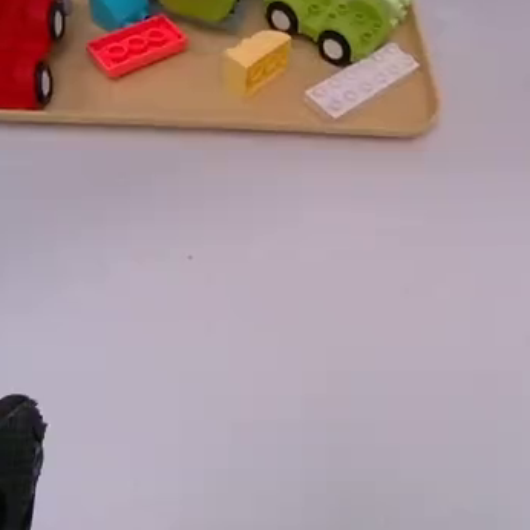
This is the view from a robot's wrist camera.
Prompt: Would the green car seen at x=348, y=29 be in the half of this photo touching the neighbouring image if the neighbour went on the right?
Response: yes

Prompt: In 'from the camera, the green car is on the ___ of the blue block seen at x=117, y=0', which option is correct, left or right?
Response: right

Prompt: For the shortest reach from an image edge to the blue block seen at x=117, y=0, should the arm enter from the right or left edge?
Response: left

